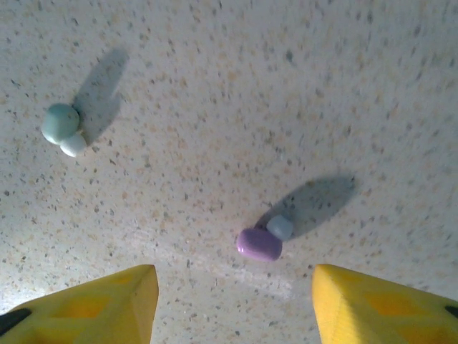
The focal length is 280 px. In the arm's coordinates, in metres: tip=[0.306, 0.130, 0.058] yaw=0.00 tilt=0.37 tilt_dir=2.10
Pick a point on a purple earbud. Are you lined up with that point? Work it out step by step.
Purple earbud: pixel (259, 244)
Going straight down, the gripper lands at: (250, 236)
Offset right in the image ≈ 0.004 m
Offset up in the image ≈ -0.004 m
Image right, in the arm's axes = (cos(yaw), sin(yaw)) = (cos(0.00), sin(0.00)) = (1.000, 0.000)
Image up, in the arm's axes = (-sin(yaw), cos(yaw)) = (0.000, 1.000)
Move = offset right * image right + offset up * image up = 0.004 * (1.000, 0.000) + (-0.004) * (0.000, 1.000) = (0.004, -0.004) m
Target = tip + move = (0.306, 0.130) + (0.004, -0.004) = (0.310, 0.126) m
Distance to move = sqrt(0.004^2 + (-0.004)^2) = 0.006 m
Lined up (within 0.02 m)? 0.006 < 0.02, so yes
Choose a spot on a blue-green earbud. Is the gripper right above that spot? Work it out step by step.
Blue-green earbud: pixel (61, 125)
Going straight down, the gripper lands at: (250, 236)
Offset right in the image ≈ -0.095 m
Offset up in the image ≈ 0.053 m
Image right, in the arm's axes = (cos(yaw), sin(yaw)) = (cos(0.00), sin(0.00)) = (1.000, 0.000)
Image up, in the arm's axes = (-sin(yaw), cos(yaw)) = (0.000, 1.000)
Move = offset right * image right + offset up * image up = -0.095 * (1.000, 0.000) + 0.053 * (0.000, 1.000) = (-0.095, 0.053) m
Target = tip + move = (0.306, 0.130) + (-0.095, 0.053) = (0.211, 0.183) m
Distance to move = sqrt((-0.095)^2 + 0.053^2) = 0.109 m
Lined up (within 0.02 m)? 0.109 >= 0.02, so no
